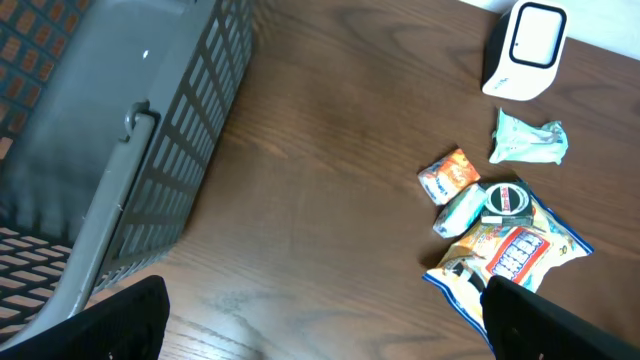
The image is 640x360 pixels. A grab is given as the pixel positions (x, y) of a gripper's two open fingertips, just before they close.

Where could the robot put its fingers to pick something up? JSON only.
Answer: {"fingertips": [[519, 172], [521, 118]]}

